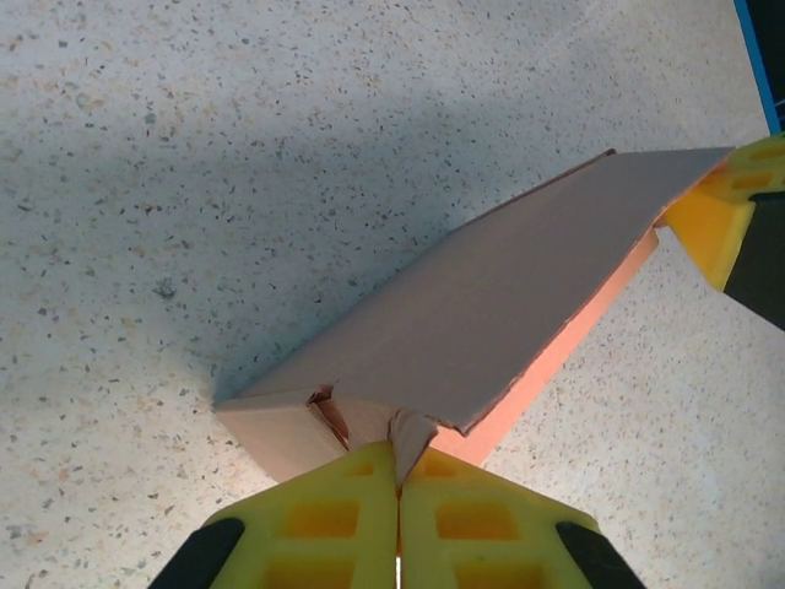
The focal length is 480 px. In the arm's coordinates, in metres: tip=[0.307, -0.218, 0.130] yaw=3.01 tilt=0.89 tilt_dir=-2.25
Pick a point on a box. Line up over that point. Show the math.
Box: pixel (443, 356)
Where the gripper would land: (297, 451)
Error right in the image ≈ 0.009 m
Error up in the image ≈ 0.022 m
Image right, in the arm's axes = (cos(yaw), sin(yaw)) = (cos(3.01), sin(3.01)) = (-0.991, 0.131)
Image up, in the arm's axes = (-sin(yaw), cos(yaw)) = (-0.131, -0.991)
Move = error right × image right + error up × image up = 0.009 × (-0.991, 0.131) + 0.022 × (-0.131, -0.991) = (-0.012, -0.021) m
Target = tip + move = (0.307, -0.218) + (-0.012, -0.021) = (0.295, -0.239) m
Length of the move = √((-0.012)² + (-0.021)²) = 0.024 m
Lined up before moving (within 0.02 m)? 0.024 ≥ 0.02, so no
